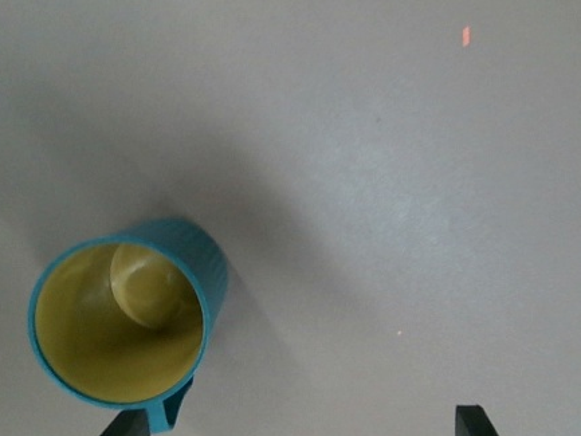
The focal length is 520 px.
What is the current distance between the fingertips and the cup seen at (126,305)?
203 mm
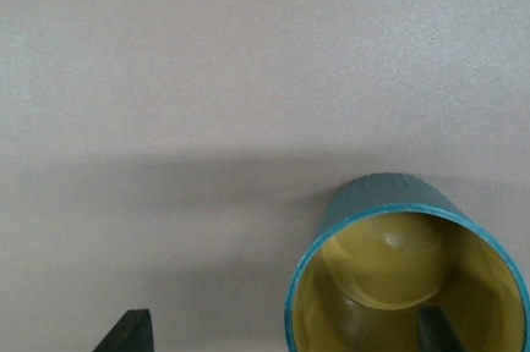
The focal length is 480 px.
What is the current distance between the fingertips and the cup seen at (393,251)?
97 mm
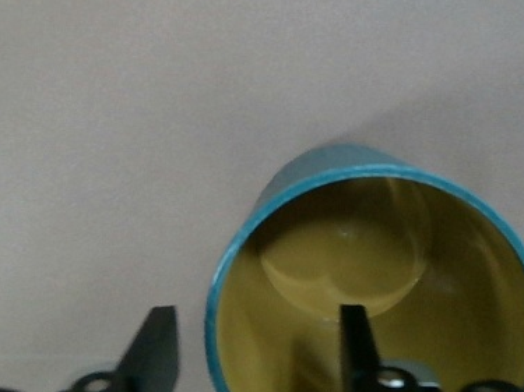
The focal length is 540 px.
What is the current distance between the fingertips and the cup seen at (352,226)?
66 mm
